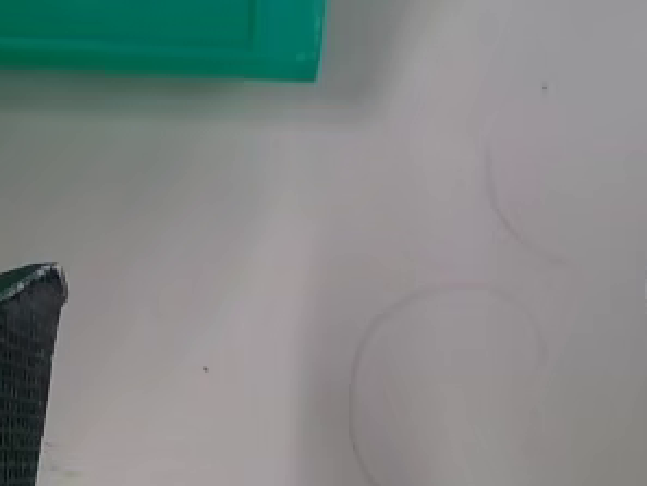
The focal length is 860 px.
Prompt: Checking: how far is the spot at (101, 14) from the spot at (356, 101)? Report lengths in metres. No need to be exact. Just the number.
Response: 0.06

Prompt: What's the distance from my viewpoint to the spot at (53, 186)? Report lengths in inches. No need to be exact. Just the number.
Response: 7

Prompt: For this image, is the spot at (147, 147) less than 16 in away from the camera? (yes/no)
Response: yes

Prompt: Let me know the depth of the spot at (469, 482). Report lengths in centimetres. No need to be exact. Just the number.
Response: 16

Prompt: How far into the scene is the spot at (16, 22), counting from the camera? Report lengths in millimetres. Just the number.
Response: 179

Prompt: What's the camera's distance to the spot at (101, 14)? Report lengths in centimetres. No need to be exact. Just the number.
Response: 18

